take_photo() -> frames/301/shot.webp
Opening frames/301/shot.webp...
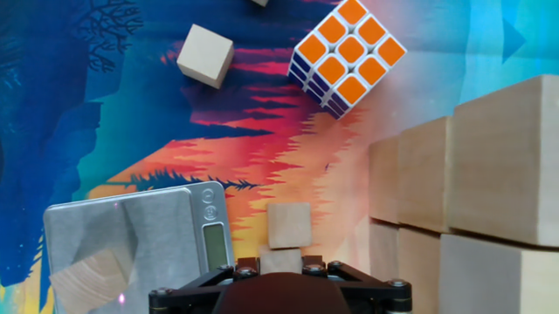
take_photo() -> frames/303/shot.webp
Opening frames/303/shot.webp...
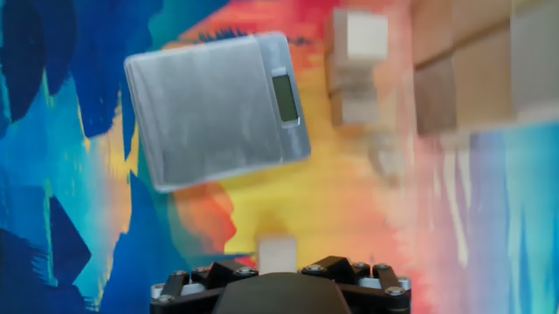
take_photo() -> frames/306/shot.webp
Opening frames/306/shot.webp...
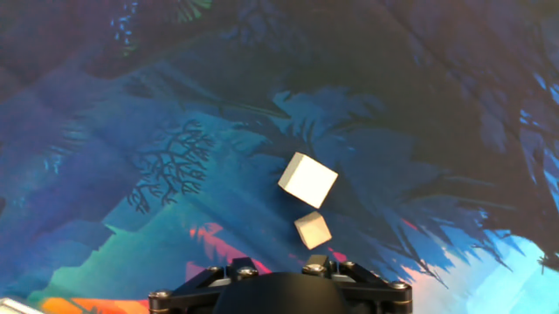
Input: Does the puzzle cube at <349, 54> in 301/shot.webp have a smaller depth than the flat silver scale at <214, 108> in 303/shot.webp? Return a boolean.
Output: true
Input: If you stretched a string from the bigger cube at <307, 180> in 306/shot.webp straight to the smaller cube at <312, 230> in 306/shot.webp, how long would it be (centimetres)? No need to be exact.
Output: ~4 cm
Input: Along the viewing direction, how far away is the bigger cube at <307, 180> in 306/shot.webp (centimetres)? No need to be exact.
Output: ~29 cm
